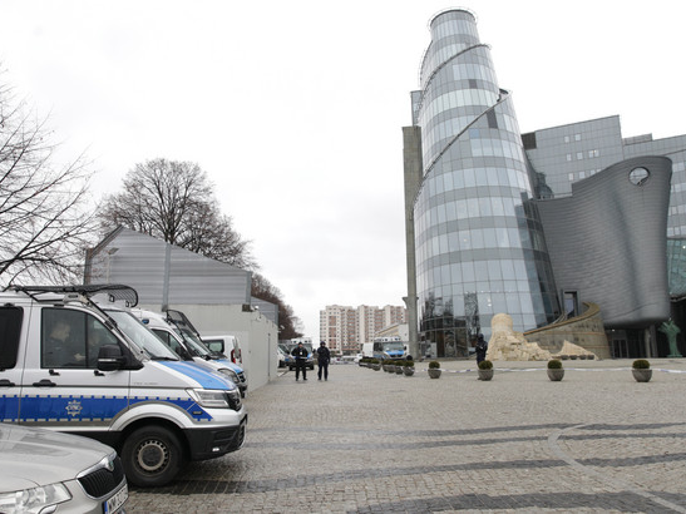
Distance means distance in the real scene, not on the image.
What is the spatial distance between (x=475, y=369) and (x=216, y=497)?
26.3m

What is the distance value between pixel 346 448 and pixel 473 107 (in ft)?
185

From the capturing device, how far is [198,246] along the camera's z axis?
37.3m

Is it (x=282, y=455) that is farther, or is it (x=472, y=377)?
(x=472, y=377)

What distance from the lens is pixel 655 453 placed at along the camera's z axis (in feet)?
23.2

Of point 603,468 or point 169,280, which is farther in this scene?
point 169,280

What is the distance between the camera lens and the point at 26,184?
40.9ft

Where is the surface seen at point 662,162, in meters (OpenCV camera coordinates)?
(30.53, -9.04, 52.29)

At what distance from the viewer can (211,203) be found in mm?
39008

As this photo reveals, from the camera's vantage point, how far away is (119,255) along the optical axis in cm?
2212

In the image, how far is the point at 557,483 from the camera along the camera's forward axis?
18.7ft

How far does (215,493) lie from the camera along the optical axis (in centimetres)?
564

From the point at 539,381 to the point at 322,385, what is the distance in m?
8.56

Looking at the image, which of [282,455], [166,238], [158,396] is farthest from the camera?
[166,238]

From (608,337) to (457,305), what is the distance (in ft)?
62.4

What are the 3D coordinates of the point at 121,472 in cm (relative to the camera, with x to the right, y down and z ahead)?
(-157, 152, 384)

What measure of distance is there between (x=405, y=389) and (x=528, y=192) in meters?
40.9

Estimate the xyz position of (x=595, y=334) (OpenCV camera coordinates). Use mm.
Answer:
(21649, 6626, 46984)

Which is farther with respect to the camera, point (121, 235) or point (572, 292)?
point (572, 292)

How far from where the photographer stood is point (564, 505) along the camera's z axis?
491 centimetres

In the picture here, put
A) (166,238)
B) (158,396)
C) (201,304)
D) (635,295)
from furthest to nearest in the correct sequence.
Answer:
(635,295)
(166,238)
(201,304)
(158,396)

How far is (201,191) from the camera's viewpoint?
38939 millimetres

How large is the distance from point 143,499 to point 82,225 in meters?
9.40
